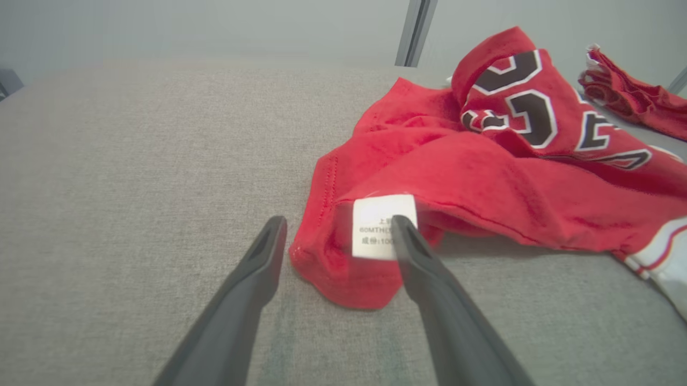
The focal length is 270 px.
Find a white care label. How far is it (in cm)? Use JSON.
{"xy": [375, 209], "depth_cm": 11.2}
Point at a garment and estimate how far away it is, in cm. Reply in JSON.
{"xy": [516, 166], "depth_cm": 14.2}
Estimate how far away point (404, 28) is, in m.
0.66
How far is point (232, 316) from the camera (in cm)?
6.3
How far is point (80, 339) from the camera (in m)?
0.11
